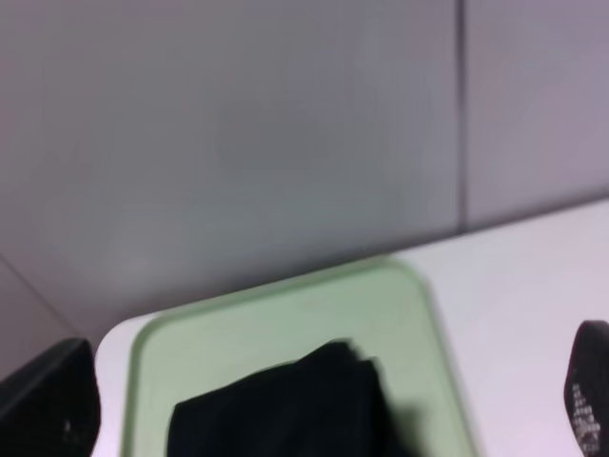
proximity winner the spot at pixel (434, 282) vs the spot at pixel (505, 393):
the spot at pixel (505, 393)
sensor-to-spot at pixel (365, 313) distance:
47.8 cm
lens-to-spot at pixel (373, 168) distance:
44.5 cm
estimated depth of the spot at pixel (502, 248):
48.3 cm
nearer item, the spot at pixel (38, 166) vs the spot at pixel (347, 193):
the spot at pixel (38, 166)
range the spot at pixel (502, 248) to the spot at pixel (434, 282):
6.4 cm
